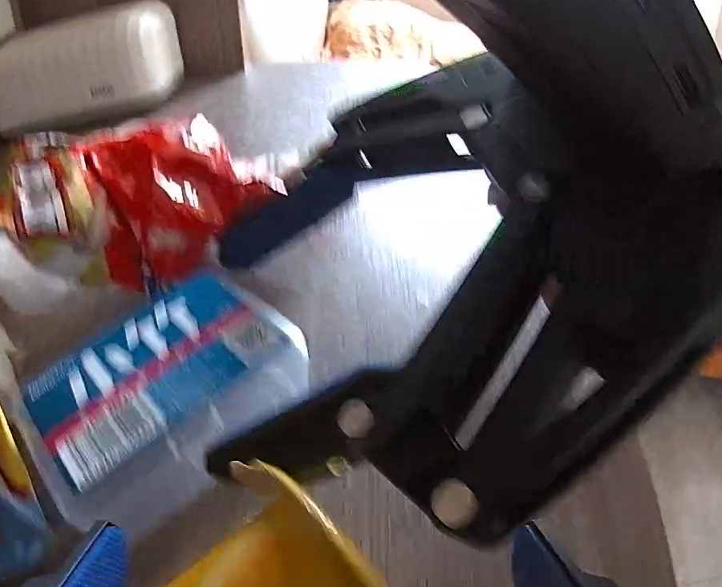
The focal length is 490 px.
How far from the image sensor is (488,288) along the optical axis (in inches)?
3.86

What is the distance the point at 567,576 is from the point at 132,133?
0.199 meters

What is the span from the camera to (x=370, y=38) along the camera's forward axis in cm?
150.0

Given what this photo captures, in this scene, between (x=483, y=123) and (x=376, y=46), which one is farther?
(x=376, y=46)

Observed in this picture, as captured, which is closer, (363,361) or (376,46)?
(363,361)

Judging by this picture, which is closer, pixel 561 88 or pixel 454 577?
pixel 561 88

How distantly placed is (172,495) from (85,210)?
9.9cm

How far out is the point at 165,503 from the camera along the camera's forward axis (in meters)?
0.124

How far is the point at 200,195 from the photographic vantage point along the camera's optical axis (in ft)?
0.551

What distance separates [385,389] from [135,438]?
0.067 m

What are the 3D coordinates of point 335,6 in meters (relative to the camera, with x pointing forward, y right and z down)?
(1.803, -0.072, -1.201)

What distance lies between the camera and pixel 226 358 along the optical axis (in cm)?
13.3

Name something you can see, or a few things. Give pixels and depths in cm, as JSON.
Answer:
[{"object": "blue box", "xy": [154, 381], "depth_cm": 12.6}]

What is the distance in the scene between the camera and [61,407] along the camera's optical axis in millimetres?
118

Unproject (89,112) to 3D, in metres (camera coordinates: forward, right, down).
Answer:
(0.359, -0.223, -0.168)

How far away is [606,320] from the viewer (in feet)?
0.245

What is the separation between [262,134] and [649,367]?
11.94 inches

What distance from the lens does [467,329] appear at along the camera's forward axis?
0.318ft
